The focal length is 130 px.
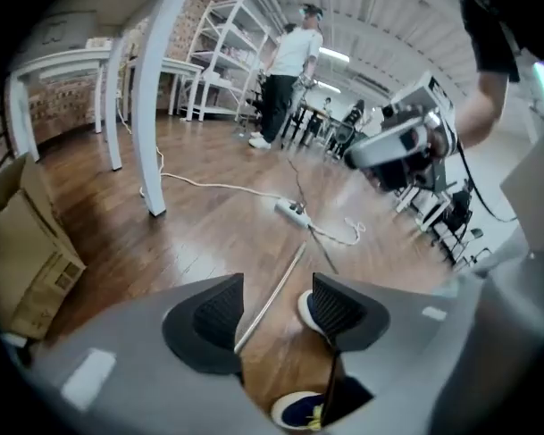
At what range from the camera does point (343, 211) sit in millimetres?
907

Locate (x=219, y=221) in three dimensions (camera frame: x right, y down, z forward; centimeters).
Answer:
(-20.5, 1.4, 50.6)

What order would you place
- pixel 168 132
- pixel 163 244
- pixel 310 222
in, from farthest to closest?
pixel 168 132
pixel 310 222
pixel 163 244

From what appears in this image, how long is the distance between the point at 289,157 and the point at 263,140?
0.34m

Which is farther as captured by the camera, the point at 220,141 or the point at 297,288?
the point at 220,141

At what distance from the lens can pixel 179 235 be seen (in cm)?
40.3

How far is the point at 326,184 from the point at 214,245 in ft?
3.62

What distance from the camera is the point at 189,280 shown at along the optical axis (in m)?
0.33

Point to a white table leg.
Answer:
[148,120]

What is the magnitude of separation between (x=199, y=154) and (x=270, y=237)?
775mm

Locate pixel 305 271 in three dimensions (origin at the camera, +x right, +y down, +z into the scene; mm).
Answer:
(124, 202, 470)

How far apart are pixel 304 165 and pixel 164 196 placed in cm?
127.0

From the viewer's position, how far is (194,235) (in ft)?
1.40

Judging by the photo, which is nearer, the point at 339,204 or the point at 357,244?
the point at 357,244

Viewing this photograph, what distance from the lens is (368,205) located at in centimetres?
122.0

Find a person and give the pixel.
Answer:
[288,65]

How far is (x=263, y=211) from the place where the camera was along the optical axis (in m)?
0.63

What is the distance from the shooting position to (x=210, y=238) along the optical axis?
44.0 centimetres

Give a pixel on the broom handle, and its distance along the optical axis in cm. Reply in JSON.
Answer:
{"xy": [285, 277], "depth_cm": 43.0}

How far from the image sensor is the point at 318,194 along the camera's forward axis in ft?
3.14
